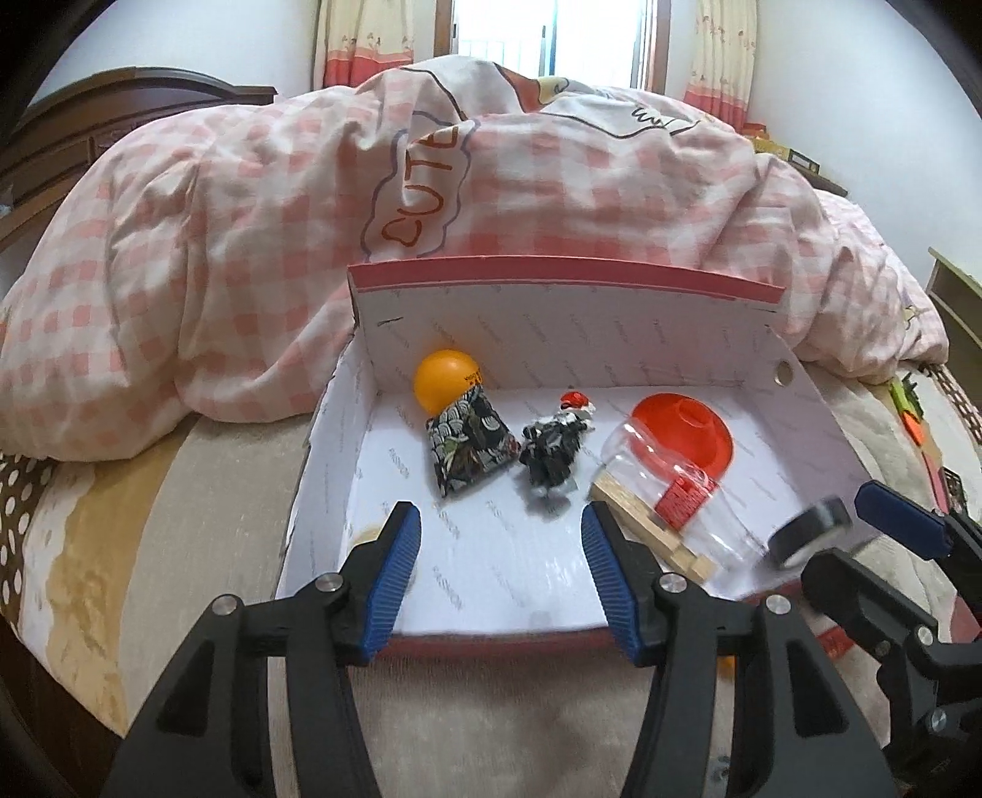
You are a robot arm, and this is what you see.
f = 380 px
If the photo were rotated 90 degrees clockwise, which would be further left: the orange ball or the tape?
Answer:
the tape
At a constant speed, which of the tape or the orange ball would the camera reach sooner if heading straight for it?
Answer:
the tape
Imagine looking back at the camera from the far side of the scene. Would the tape be on your left or right compared to the patterned pouch?
Answer:
left
If the tape slides right in the image, does the sideways gap between it and the orange ball get smaller?
Answer:
no
Reading the photo as a north-up map, which of the orange ball or the tape would you reach first when walking in from its southern edge?
Answer:
the tape
